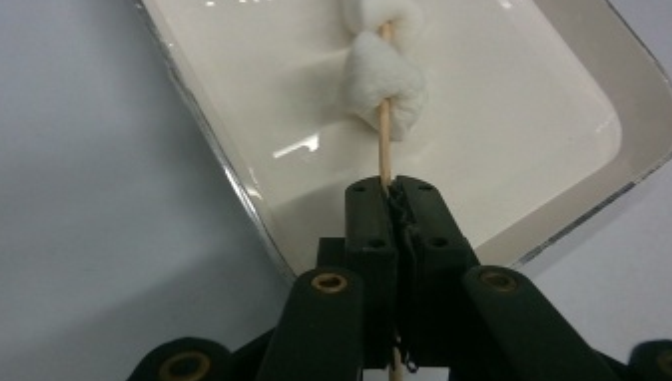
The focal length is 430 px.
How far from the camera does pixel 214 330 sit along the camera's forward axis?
0.332 feet

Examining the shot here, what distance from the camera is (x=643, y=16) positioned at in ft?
0.621

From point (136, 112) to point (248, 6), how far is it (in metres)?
0.049

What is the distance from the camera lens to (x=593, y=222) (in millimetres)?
140

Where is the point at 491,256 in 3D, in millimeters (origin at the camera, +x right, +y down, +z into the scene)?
(45, 19, 123)

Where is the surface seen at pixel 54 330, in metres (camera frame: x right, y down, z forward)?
(-0.061, 0.030, 0.094)

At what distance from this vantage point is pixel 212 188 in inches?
4.49

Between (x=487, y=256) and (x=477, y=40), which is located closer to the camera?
(x=487, y=256)

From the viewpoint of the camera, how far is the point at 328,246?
0.289ft

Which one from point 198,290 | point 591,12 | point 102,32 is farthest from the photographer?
point 591,12

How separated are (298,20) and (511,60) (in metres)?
0.078

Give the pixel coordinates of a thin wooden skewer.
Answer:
(383, 148)

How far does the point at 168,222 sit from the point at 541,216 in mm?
109

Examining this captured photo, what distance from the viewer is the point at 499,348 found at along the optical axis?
0.179ft

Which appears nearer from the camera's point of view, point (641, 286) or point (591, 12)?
point (641, 286)

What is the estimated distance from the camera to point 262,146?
0.121 meters

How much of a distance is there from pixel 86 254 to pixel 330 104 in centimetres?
7.5

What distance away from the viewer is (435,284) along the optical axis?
0.241ft
